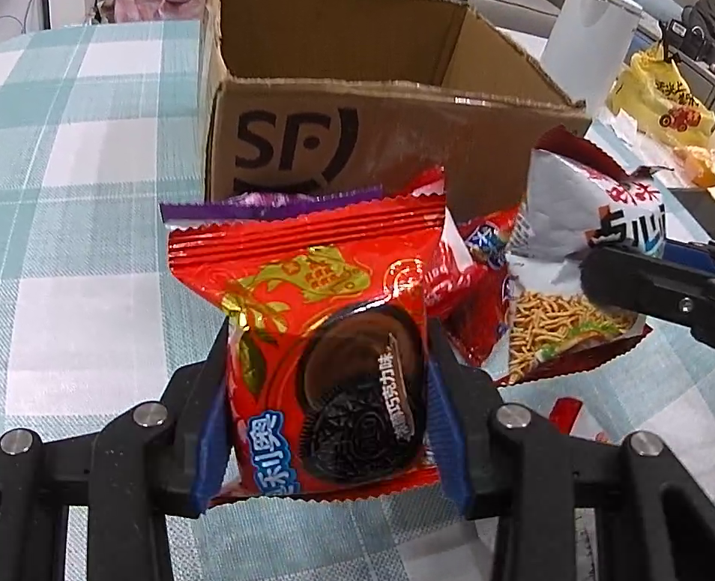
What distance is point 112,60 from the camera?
16.41 inches

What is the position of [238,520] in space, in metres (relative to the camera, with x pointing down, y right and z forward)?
(0.116, -0.055, 0.201)

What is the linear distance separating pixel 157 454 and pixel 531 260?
14.5 cm

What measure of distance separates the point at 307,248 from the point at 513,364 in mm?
95

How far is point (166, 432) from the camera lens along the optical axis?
75 mm

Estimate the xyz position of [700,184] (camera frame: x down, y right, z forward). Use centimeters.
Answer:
(-19.0, 76.4, 79.1)

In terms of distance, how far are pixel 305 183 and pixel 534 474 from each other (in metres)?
0.221

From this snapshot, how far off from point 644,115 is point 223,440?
1.148 m

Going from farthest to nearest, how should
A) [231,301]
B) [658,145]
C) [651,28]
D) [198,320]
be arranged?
[651,28], [658,145], [198,320], [231,301]

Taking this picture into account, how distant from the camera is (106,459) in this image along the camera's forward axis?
0.065 meters

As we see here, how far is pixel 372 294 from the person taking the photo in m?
0.105

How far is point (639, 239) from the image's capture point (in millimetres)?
150

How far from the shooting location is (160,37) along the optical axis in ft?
1.533

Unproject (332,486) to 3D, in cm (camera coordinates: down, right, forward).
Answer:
(4.7, -0.5, 10.4)

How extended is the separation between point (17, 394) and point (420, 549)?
22.8 centimetres

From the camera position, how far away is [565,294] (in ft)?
0.526

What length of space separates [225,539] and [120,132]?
33.1cm

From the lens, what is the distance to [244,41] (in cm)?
35.0

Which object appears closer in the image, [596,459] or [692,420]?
[596,459]

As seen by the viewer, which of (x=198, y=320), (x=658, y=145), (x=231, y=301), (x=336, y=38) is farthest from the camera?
(x=658, y=145)

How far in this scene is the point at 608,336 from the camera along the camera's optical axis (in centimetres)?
16.1

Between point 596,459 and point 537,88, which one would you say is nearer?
point 596,459

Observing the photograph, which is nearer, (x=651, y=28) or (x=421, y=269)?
(x=421, y=269)
